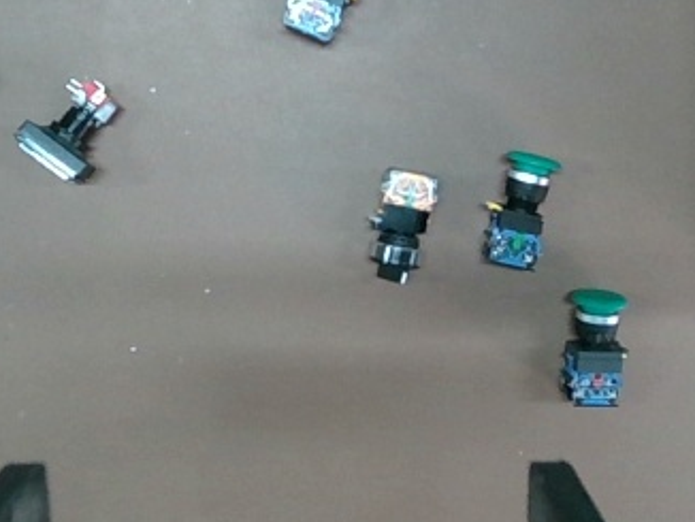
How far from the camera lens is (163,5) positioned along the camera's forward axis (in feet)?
1.819

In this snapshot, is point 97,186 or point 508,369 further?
point 508,369

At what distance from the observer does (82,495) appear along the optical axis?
61.0 centimetres

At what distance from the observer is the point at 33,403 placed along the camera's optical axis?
597 millimetres

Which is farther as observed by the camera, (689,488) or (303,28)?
(689,488)

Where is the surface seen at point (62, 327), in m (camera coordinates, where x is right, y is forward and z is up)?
(-0.202, 0.589, -0.046)

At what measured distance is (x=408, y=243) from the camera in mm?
573

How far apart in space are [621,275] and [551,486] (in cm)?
49.2

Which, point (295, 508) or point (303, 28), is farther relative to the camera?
point (295, 508)

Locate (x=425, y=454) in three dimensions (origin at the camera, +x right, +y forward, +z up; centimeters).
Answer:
(5.7, 61.7, -14.1)

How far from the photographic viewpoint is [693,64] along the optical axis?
580mm

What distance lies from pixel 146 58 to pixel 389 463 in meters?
0.338

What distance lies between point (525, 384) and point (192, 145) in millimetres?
295

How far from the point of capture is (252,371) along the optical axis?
60.1 cm

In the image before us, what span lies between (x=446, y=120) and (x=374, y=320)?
0.498 ft

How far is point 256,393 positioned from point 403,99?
235mm

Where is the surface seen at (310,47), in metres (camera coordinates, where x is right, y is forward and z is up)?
(-0.026, 0.564, 0.149)

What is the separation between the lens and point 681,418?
0.623 metres

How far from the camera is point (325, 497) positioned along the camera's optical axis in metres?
0.619

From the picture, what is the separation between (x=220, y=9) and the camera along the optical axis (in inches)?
21.92

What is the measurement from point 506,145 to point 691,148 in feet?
0.445
